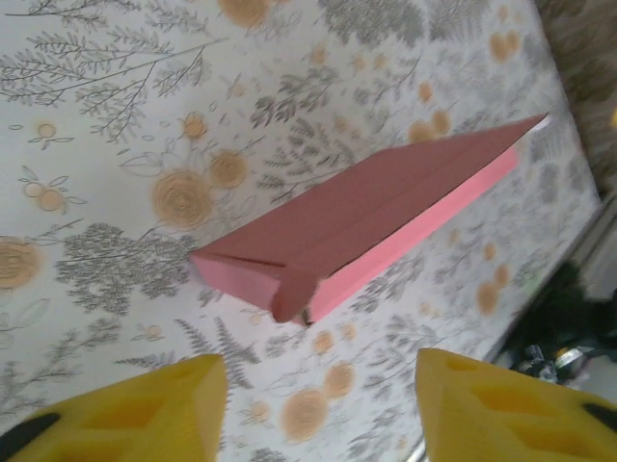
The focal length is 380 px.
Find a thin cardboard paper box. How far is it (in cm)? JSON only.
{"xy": [299, 260], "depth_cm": 16.0}
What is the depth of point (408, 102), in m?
0.395
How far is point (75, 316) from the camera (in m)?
0.226
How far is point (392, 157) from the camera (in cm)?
30.7
